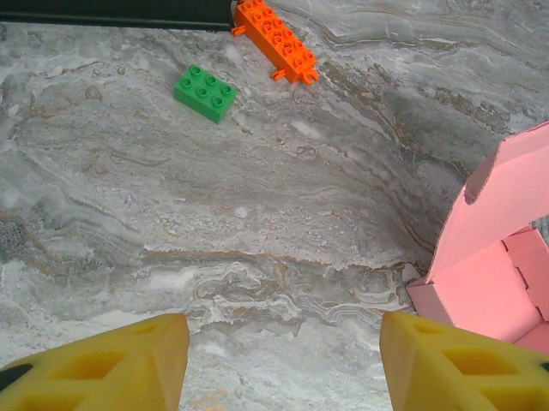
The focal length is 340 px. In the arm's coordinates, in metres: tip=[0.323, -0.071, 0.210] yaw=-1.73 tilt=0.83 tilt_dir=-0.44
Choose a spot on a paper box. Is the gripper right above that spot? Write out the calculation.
Paper box: pixel (493, 266)
Spot straight below the gripper: (213, 328)
Offset right in the picture ≈ 0.301 m
Offset up in the picture ≈ 0.063 m
Picture right, in the arm's axes = (cos(yaw), sin(yaw)) = (cos(-1.73), sin(-1.73)) = (-0.159, -0.987)
Picture up, in the arm's axes = (-sin(yaw), cos(yaw)) = (0.987, -0.159)
Move = offset right · picture right + offset up · picture up = 0.301 · (-0.159, -0.987) + 0.063 · (0.987, -0.159) = (0.014, -0.307) m
New position = tip + move = (0.323, -0.071) + (0.014, -0.307) = (0.337, -0.378) m
Distance to move = √(0.014² + (-0.307)²) = 0.307 m
Lined up (within 0.02 m)? 0.307 ≥ 0.02, so no
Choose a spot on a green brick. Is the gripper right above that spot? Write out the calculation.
Green brick: pixel (205, 92)
Spot straight below the gripper: (213, 328)
Offset right in the picture ≈ -0.023 m
Offset up in the picture ≈ 0.202 m
Picture right, in the arm's axes = (cos(yaw), sin(yaw)) = (cos(-1.73), sin(-1.73)) = (-0.159, -0.987)
Picture up, in the arm's axes = (-sin(yaw), cos(yaw)) = (0.987, -0.159)
Move = offset right · picture right + offset up · picture up = -0.023 · (-0.159, -0.987) + 0.202 · (0.987, -0.159) = (0.203, -0.009) m
New position = tip + move = (0.323, -0.071) + (0.203, -0.009) = (0.526, -0.080) m
Distance to move = √(0.203² + (-0.009)²) = 0.203 m
Lined up (within 0.02 m)? 0.203 ≥ 0.02, so no
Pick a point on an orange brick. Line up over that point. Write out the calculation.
Orange brick: pixel (275, 38)
Spot straight below the gripper: (213, 328)
Offset right in the picture ≈ 0.041 m
Offset up in the picture ≈ 0.284 m
Picture right, in the arm's axes = (cos(yaw), sin(yaw)) = (cos(-1.73), sin(-1.73)) = (-0.159, -0.987)
Picture up, in the arm's axes = (-sin(yaw), cos(yaw)) = (0.987, -0.159)
Move = offset right · picture right + offset up · picture up = 0.041 · (-0.159, -0.987) + 0.284 · (0.987, -0.159) = (0.274, -0.086) m
New position = tip + move = (0.323, -0.071) + (0.274, -0.086) = (0.597, -0.157) m
Distance to move = √(0.274² + (-0.086)²) = 0.287 m
Lined up to begin with (within 0.02 m)? 0.287 ≥ 0.02, so no
